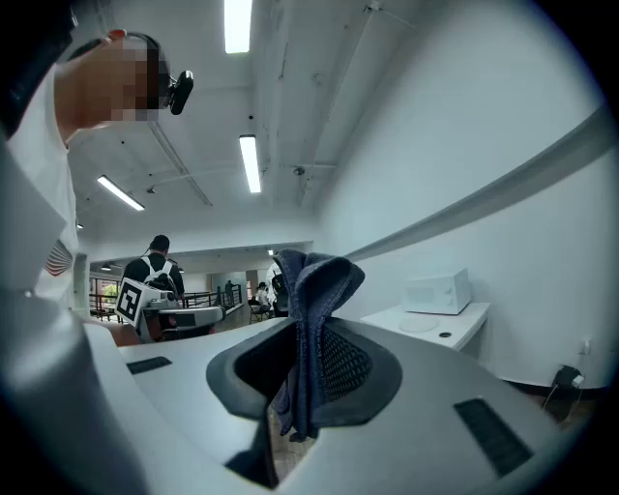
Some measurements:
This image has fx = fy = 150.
1. Less than 0.29 metres from the camera: is that where the plate at x=421, y=326 is?
1: No 2: Yes
1
2. Camera-to-microwave at x=437, y=291 range?
1: 0.37 metres 2: 0.77 metres
2
3. What's the camera depth reading for pixel x=422, y=264?
1: 1.27 metres 2: 0.68 metres
1
4. Is pixel x=368, y=201 or pixel x=403, y=314 the nearer one?
1: pixel x=368, y=201 2: pixel x=403, y=314
2
5. Can you see whether pixel x=405, y=317 or pixel x=328, y=114 is farther from the camera?
1: pixel x=328, y=114 2: pixel x=405, y=317
1
6. For the log: distance between the plate at x=421, y=326 and the microwave at x=437, y=291?
1: 0.18 metres 2: 0.12 metres 3: 0.26 metres 4: 0.08 metres
3
7. Estimate how far from the lens pixel x=387, y=213 is.
1: 1.52 metres 2: 6.86 metres 3: 3.23 metres
1
8. What depth would a depth sensor at the camera report for pixel x=324, y=117?
1: 1.64 metres 2: 0.77 metres 3: 0.17 metres 4: 0.36 metres
1
